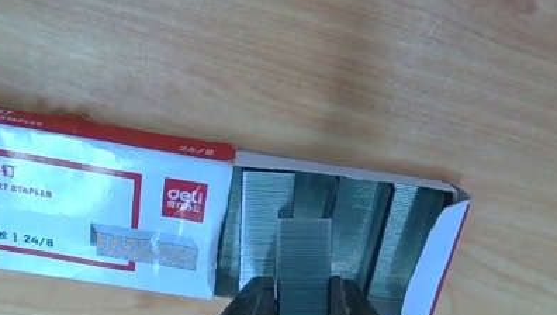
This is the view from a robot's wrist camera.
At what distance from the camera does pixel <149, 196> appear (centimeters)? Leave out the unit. 14.1
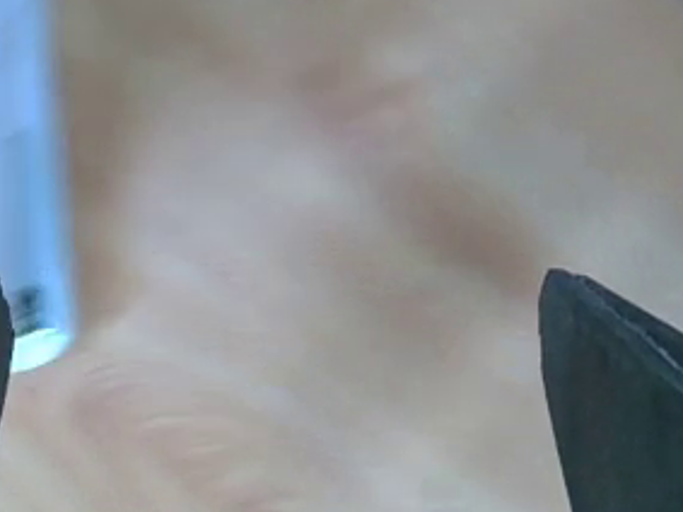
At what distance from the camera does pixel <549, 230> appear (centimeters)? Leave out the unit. 26.3
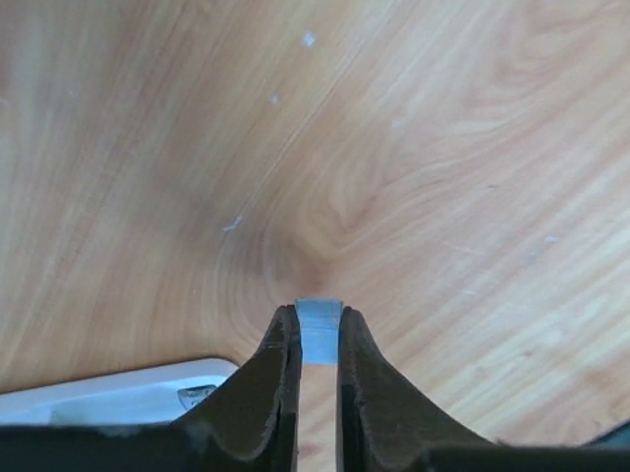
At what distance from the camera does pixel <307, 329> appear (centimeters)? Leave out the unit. 13.7
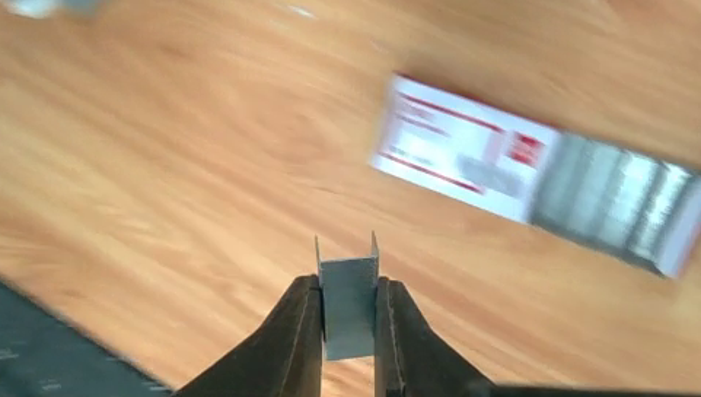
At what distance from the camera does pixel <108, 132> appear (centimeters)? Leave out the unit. 32.1
